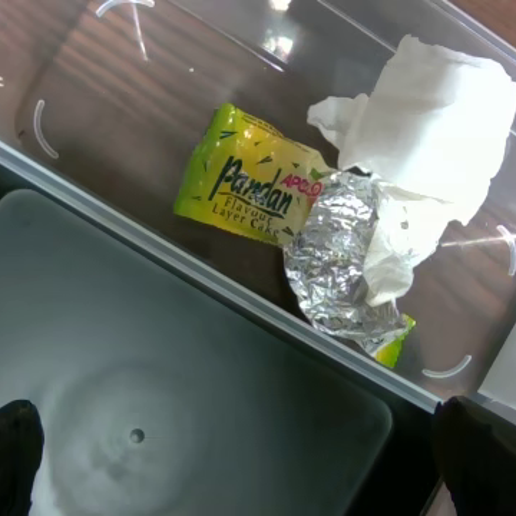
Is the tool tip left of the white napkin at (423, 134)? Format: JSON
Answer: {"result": true}
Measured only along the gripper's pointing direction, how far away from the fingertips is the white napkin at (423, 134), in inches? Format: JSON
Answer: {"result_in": 5.2}
